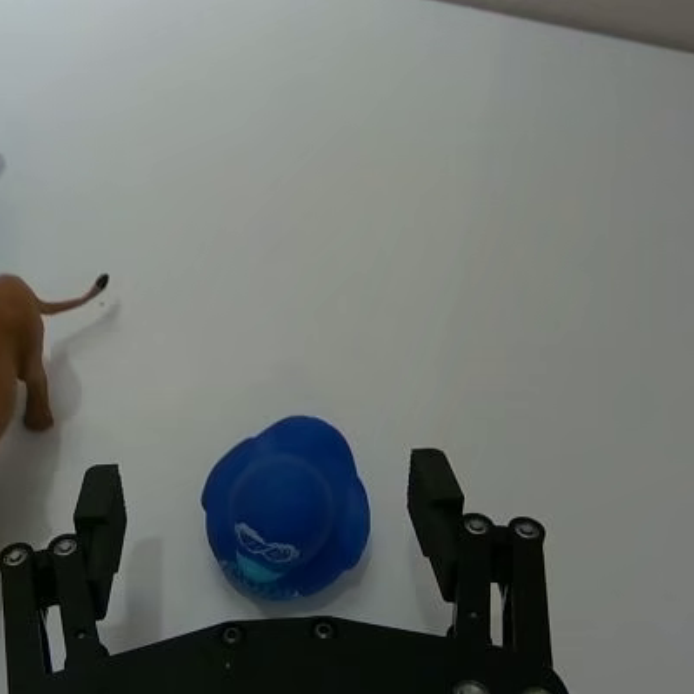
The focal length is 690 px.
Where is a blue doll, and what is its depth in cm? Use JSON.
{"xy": [284, 503], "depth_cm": 16.4}
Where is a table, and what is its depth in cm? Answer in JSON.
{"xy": [475, 148], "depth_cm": 32.8}
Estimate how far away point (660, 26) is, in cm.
40.0
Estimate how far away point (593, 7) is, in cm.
40.4
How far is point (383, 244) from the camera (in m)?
0.283
